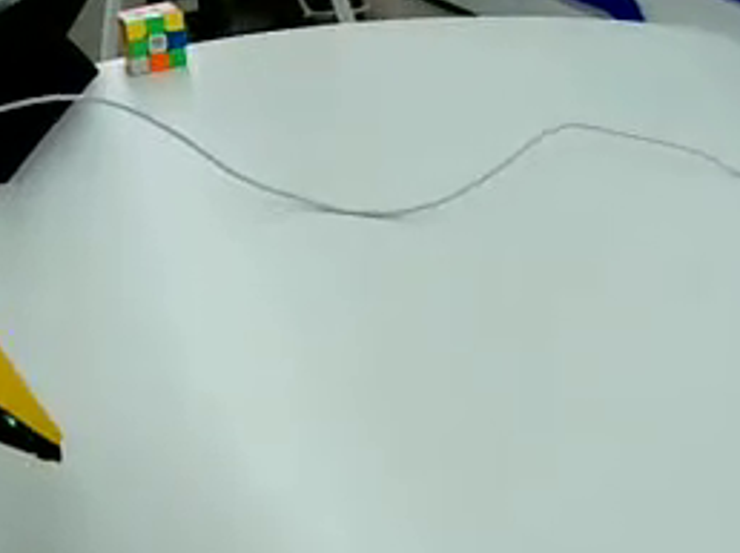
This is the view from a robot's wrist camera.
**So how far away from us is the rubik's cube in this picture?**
20.0 inches

